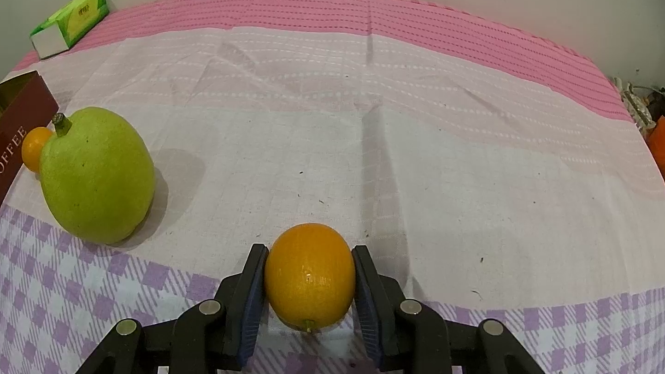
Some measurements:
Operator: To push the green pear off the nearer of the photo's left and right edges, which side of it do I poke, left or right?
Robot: right
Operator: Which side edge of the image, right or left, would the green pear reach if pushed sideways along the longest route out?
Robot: right
